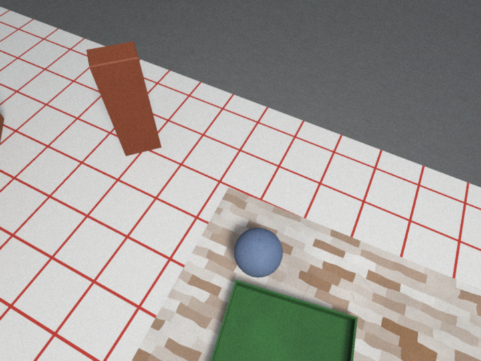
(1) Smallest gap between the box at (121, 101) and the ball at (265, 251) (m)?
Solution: 0.14
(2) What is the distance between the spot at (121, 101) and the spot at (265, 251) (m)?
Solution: 0.18
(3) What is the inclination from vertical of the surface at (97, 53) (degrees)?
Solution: 90
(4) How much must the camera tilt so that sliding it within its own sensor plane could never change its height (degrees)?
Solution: 33
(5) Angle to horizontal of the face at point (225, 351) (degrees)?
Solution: 0
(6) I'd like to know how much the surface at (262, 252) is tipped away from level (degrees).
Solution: 22
